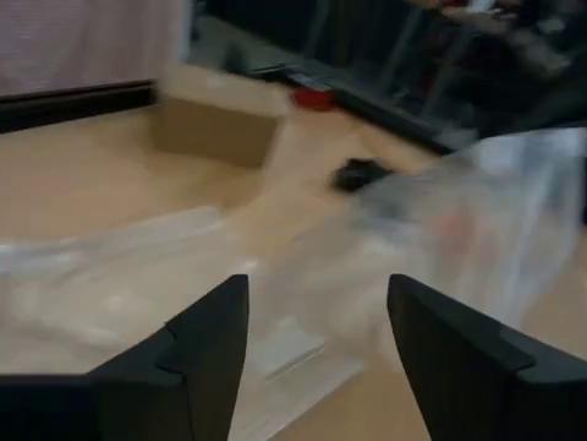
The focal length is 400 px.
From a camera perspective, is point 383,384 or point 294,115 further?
point 294,115

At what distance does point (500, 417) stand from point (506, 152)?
7.01 inches

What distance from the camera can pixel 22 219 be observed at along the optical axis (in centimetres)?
22.1

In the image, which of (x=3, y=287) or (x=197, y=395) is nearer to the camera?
(x=197, y=395)

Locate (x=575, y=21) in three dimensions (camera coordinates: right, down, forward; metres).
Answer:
(0.170, -0.120, 0.240)

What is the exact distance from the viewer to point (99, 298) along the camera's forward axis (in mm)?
195

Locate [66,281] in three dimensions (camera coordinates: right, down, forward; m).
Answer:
(-0.114, 0.031, 0.196)

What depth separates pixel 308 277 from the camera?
263 mm

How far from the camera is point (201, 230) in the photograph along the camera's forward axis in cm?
26.8

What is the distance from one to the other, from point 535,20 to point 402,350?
0.260 metres

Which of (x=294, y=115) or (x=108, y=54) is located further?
(x=108, y=54)

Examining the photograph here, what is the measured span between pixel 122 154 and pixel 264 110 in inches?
5.05

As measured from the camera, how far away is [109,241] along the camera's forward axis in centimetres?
23.0

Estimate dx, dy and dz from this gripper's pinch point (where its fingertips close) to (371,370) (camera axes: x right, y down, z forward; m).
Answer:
(0.034, 0.061, 0.104)

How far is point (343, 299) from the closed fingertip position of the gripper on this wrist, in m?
0.152

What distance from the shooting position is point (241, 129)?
350 mm

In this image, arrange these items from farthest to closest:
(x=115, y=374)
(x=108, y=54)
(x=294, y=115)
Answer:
1. (x=108, y=54)
2. (x=294, y=115)
3. (x=115, y=374)

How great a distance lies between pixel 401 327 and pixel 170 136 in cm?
29.2

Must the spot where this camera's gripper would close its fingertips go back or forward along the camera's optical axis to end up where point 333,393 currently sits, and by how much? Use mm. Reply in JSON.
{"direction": "forward", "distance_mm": 84}

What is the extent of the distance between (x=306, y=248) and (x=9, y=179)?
0.657 ft

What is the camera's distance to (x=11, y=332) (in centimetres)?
16.5

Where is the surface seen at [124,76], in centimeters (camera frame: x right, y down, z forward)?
(-50.7, -42.9, 117.2)

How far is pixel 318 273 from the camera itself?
0.270 meters

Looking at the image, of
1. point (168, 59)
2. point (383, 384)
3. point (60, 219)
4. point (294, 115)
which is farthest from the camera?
point (168, 59)

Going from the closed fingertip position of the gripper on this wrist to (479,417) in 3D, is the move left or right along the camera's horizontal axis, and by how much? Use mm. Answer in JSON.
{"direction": "right", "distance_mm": 23}

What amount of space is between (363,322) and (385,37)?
3.594m

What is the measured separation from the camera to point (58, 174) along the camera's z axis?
0.266 meters
